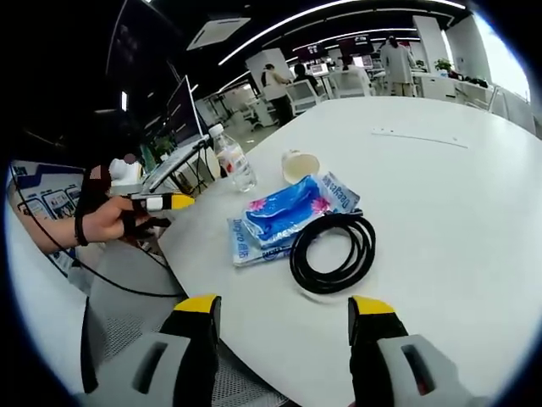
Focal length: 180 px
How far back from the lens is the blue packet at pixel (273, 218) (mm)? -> roughly 283 mm
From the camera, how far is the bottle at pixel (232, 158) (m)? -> roughly 0.374 m
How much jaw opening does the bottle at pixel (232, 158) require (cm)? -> roughly 6.0 cm
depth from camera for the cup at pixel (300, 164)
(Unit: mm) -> roughly 350 mm
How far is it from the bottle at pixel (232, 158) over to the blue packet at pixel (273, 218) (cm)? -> roughly 18.4 cm
